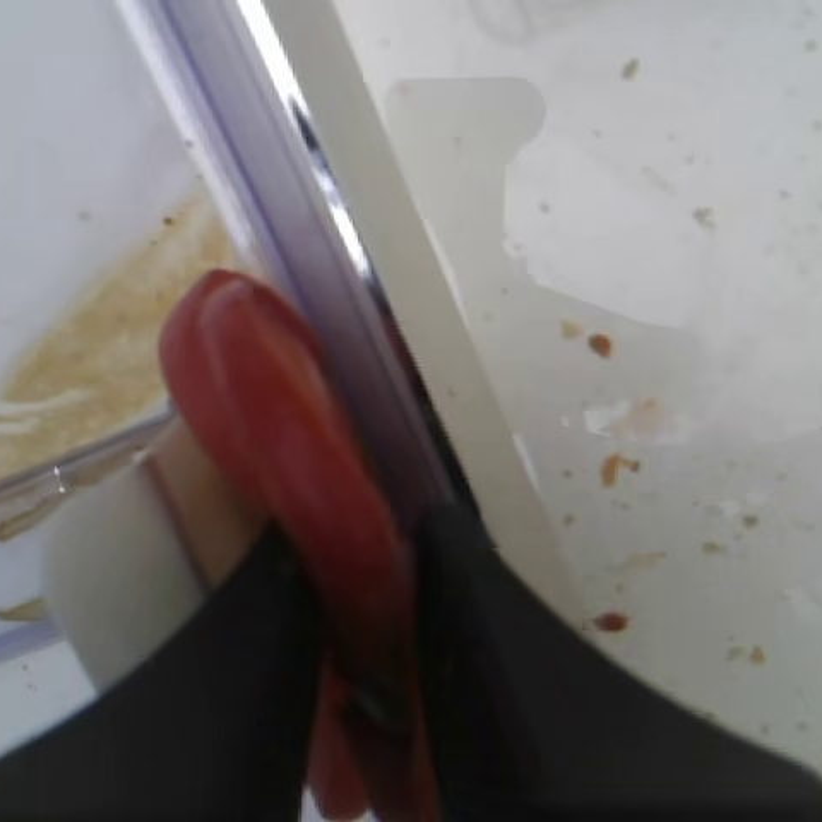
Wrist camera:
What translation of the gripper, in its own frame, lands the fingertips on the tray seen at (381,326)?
0.2cm right; 2.3cm up; 4.1cm forward.
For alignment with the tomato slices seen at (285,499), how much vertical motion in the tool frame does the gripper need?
1.6cm up.
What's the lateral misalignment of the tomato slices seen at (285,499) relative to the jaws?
1.1cm left.
